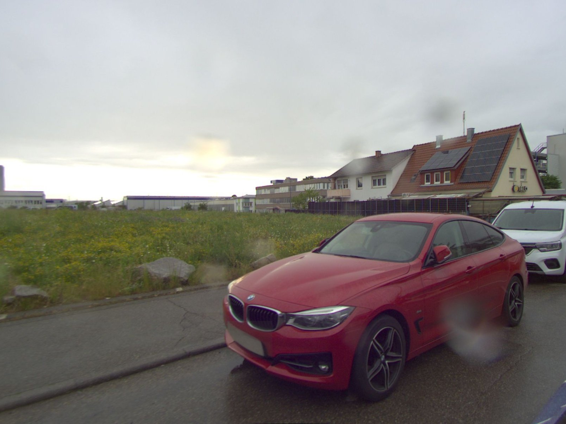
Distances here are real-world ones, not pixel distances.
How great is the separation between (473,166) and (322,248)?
3312cm

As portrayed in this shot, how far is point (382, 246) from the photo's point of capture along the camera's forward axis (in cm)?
517

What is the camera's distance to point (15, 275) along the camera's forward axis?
264 inches

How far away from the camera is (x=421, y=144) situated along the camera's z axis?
40983 mm

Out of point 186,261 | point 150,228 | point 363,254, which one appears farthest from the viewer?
point 150,228

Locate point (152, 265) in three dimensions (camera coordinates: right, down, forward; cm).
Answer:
(-240, 95, 657)

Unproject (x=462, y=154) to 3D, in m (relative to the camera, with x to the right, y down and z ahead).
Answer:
(17.67, -5.48, 33.90)

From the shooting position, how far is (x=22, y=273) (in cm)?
701

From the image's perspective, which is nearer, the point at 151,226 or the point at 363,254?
the point at 363,254

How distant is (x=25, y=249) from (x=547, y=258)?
12044 millimetres

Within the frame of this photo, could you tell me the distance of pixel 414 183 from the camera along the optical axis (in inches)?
1486

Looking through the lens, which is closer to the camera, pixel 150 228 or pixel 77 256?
pixel 77 256

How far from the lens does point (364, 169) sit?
4426 cm

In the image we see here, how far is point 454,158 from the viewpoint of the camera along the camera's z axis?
3435 centimetres

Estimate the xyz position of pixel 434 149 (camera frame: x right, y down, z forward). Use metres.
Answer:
(16.89, -6.71, 38.54)

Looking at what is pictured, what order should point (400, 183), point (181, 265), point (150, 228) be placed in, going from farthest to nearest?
point (400, 183)
point (150, 228)
point (181, 265)

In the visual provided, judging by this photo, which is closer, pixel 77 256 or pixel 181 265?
pixel 181 265

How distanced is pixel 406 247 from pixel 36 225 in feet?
50.5

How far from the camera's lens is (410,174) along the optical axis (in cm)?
3936

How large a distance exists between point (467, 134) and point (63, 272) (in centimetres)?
3847

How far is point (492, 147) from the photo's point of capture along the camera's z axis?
31.9 metres

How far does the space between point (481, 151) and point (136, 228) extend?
31.2 metres

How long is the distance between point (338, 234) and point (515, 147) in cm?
3347
